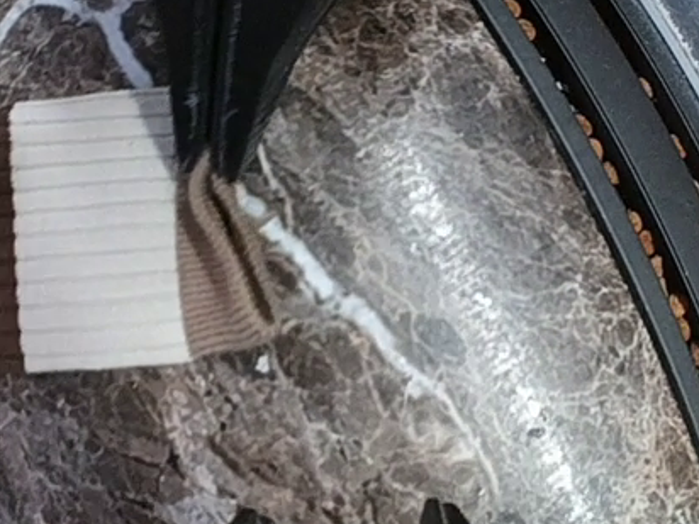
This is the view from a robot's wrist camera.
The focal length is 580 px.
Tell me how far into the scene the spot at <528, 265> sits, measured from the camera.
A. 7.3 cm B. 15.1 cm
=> B. 15.1 cm
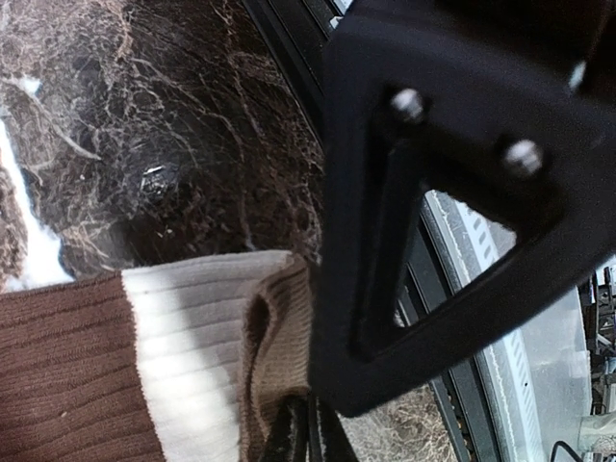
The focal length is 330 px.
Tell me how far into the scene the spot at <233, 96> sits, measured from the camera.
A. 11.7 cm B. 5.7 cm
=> A. 11.7 cm
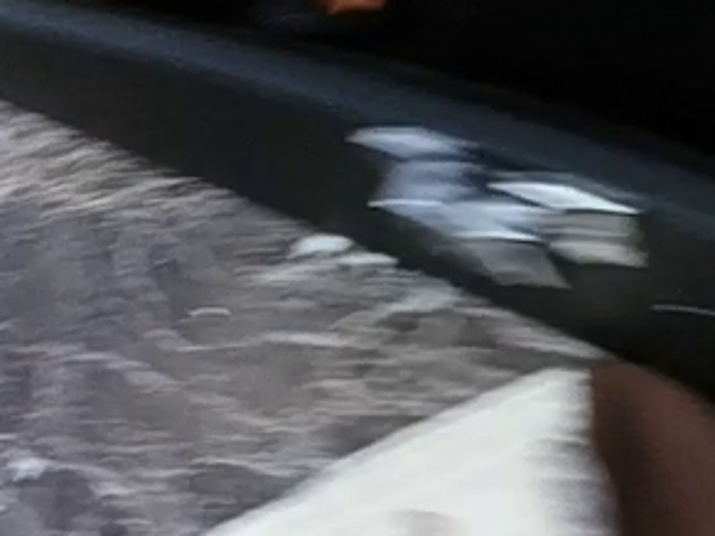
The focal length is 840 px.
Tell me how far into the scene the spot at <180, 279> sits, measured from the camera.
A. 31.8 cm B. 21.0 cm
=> B. 21.0 cm
